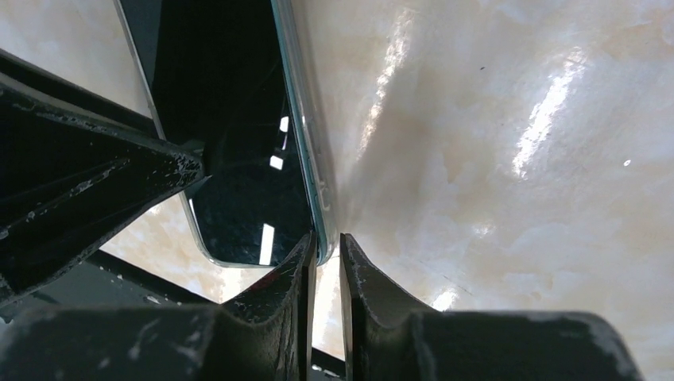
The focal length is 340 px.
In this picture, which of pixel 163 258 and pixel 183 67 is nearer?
pixel 183 67

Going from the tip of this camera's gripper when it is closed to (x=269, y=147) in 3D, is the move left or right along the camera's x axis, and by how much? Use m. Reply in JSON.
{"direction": "left", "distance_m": 0.025}

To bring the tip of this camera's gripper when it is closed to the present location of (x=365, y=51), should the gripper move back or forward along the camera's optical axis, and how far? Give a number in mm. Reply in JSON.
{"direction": "back", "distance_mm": 19}

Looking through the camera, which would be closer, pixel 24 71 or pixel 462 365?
pixel 462 365

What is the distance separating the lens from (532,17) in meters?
0.11

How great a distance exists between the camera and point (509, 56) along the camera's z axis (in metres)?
0.12

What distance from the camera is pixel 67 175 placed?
0.368 feet

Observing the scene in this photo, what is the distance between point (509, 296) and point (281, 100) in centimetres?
13.2

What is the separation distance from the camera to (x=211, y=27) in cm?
13.3

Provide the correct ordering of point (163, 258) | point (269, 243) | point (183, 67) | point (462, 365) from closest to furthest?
point (462, 365) → point (183, 67) → point (269, 243) → point (163, 258)

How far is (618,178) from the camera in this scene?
0.400 feet

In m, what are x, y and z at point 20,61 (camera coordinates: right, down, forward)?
(-0.111, -0.046, 0.119)

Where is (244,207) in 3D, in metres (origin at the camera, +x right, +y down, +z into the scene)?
(-0.045, 0.007, 0.165)

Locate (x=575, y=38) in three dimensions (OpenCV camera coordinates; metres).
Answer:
(0.077, -0.050, 0.109)

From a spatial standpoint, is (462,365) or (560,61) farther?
(560,61)

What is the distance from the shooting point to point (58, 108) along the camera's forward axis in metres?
0.10

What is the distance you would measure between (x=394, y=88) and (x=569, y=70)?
59 mm

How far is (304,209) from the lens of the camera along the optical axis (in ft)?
0.51

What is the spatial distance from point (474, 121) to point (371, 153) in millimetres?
42

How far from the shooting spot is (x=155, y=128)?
16.1 cm

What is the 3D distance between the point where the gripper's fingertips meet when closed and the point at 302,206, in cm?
1.9

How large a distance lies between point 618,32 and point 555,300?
10.7 centimetres

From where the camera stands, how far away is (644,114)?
112 millimetres

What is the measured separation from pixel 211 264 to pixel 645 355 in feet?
0.72

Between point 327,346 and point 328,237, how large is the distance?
0.08 m

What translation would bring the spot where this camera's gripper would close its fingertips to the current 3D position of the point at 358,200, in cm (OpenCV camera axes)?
(1.3, -1.7, 0.9)

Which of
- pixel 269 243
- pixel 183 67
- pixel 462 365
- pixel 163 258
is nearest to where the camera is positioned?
pixel 462 365
